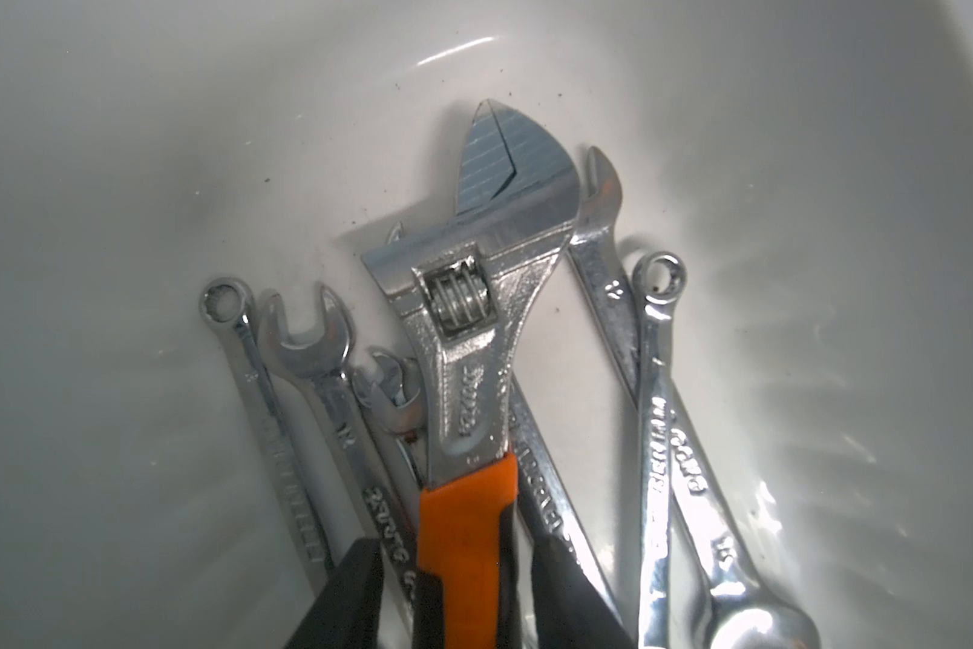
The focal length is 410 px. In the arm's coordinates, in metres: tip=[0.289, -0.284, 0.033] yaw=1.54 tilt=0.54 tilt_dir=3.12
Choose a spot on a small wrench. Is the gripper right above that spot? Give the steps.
Small wrench: at (233, 322)
Going straight down, the gripper lands at: (456, 540)
Gap right in the image: about -0.064 m
Gap up in the image: about 0.049 m
Image right, in the arm's axes = (cos(yaw), sin(yaw)) = (cos(1.54), sin(1.54)) = (0.031, 1.000)
Image up, in the arm's axes = (-sin(yaw), cos(yaw)) = (-1.000, 0.031)
Move = gap right * image right + gap up * image up = -0.064 * (0.031, 1.000) + 0.049 * (-1.000, 0.031) = (-0.051, -0.062) m
New position = tip + move = (0.289, -0.284) + (-0.051, -0.062) = (0.238, -0.346) m
Distance to move = sqrt((-0.051)^2 + (-0.062)^2) = 0.080 m
Lined up (within 0.02 m)? 0.080 >= 0.02, so no
